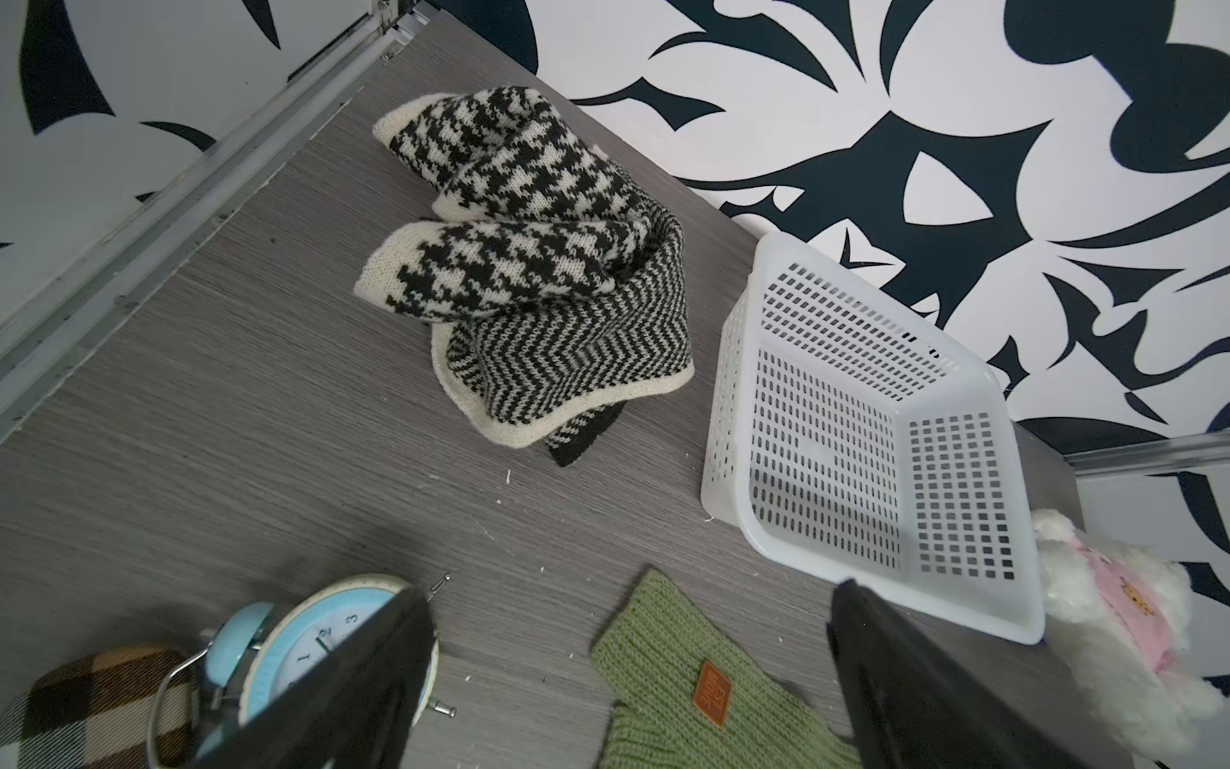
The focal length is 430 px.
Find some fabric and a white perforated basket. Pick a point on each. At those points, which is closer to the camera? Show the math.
Fabric: pixel (544, 276), depth ≈ 25.0 cm
White perforated basket: pixel (865, 463), depth ≈ 49.3 cm
Depths: 25.0 < 49.3
Answer: fabric
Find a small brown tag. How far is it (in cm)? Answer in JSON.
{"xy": [711, 698], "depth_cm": 33.5}
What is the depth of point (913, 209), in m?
0.50
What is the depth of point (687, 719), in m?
0.32
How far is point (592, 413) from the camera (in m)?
0.34
